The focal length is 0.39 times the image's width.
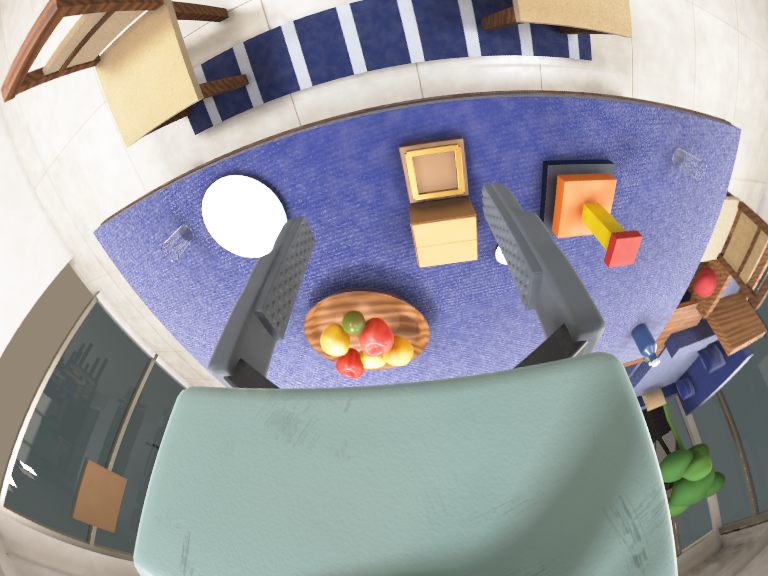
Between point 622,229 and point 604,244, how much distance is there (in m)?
0.06

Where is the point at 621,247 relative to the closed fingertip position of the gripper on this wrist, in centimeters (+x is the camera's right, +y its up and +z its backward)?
(50.5, 5.3, -36.0)

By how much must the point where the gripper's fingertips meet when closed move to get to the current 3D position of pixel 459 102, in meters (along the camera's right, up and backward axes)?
(0.167, 0.388, -0.439)

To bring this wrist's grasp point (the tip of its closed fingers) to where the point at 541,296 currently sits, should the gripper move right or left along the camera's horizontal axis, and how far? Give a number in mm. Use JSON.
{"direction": "right", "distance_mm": 41}

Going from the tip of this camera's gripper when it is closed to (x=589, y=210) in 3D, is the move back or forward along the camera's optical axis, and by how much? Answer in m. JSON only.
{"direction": "forward", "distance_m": 0.463}

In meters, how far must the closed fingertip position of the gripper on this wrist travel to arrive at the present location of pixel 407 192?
0.65

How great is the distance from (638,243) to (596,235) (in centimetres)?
11.7

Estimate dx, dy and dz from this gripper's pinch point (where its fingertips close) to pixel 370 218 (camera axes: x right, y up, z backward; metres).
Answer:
(-0.041, 0.156, -0.664)

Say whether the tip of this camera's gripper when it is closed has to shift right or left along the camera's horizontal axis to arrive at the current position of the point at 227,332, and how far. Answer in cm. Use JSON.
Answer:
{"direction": "left", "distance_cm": 5.3}

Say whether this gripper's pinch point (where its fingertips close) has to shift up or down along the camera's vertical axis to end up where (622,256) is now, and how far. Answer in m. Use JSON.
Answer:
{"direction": "up", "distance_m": 0.036}

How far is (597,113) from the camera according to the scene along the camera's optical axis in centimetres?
52.9

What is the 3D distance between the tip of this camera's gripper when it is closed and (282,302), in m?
0.06

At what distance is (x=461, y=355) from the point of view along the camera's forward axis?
4.025 feet

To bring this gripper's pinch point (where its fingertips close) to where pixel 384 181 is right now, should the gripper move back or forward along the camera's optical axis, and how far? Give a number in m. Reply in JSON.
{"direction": "forward", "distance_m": 0.588}

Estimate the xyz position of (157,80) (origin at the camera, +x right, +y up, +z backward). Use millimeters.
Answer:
(-828, 758, -667)

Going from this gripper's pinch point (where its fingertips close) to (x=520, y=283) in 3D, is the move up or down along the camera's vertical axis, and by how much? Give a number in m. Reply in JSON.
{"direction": "down", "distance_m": 0.032}

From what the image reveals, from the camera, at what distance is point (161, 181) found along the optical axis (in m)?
1.43

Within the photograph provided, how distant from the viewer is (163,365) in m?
2.95

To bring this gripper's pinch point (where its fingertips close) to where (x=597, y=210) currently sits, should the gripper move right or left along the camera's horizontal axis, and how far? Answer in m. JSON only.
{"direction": "right", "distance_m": 0.522}

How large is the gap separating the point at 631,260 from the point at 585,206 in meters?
0.18
